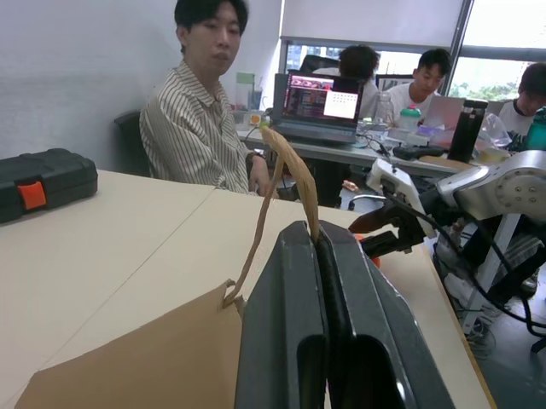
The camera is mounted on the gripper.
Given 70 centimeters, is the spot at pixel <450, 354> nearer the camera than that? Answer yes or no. yes
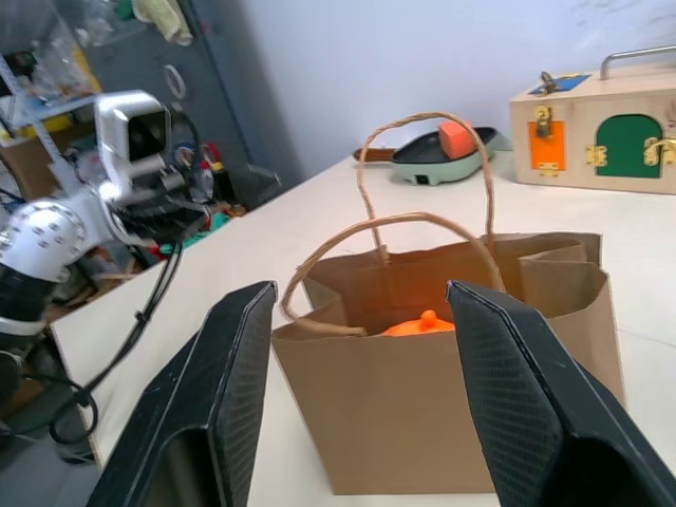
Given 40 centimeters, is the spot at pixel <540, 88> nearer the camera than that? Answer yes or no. no
